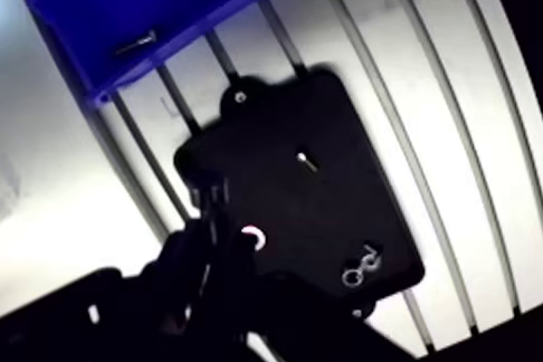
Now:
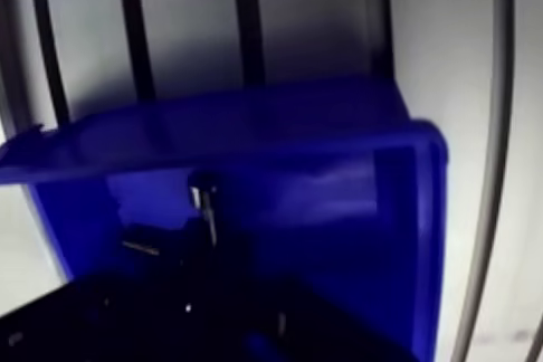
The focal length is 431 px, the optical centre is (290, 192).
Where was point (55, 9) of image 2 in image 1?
out of view
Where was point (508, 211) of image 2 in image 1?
out of view
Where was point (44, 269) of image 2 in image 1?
[71, 111]
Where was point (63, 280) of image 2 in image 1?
[84, 113]
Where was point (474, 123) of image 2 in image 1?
out of view
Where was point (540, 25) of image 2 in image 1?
out of view
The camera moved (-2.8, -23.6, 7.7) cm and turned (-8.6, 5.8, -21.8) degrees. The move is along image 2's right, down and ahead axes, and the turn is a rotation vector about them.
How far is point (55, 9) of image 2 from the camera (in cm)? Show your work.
In image 1: out of view, so can't triangulate
Depth ~ 16.1 cm
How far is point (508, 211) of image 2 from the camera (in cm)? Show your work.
In image 1: out of view, so can't triangulate
Depth ~ 17.7 cm
